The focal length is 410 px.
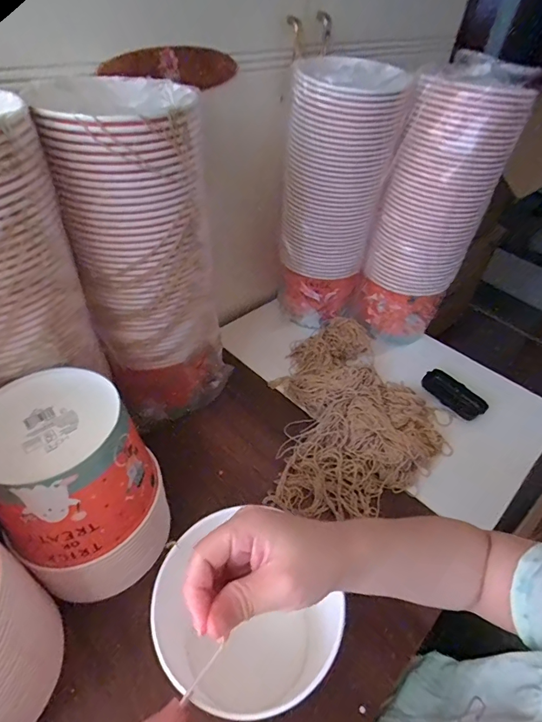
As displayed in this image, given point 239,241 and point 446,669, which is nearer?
point 446,669

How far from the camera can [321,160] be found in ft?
2.044

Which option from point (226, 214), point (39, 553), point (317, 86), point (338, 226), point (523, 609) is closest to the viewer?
point (523, 609)

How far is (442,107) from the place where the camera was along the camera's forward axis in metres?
0.547

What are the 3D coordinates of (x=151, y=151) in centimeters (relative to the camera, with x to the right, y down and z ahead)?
(-10.8, -18.9, 36.7)

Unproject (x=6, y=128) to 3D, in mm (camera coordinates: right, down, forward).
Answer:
(-193, -169, 297)

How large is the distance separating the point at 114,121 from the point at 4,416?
0.277m

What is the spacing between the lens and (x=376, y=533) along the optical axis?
0.309 m

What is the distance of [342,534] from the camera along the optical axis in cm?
28.3

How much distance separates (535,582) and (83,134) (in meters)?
0.509

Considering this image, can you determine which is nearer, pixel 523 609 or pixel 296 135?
pixel 523 609

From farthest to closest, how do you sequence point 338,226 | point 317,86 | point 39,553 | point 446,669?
point 338,226 > point 317,86 > point 446,669 > point 39,553

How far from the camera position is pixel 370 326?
2.599 feet

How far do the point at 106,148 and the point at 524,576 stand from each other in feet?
1.615

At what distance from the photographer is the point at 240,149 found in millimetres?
694

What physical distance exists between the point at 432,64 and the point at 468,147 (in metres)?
0.196

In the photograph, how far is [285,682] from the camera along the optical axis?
0.413 m

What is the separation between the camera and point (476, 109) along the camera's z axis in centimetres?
52.0

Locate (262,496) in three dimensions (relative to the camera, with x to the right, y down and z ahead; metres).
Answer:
(-0.012, 0.189, 0.566)

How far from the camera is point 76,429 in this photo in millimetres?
370

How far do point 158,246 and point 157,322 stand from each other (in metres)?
0.099

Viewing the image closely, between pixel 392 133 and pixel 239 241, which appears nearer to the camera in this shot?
pixel 392 133

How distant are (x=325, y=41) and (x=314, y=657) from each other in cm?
79.3
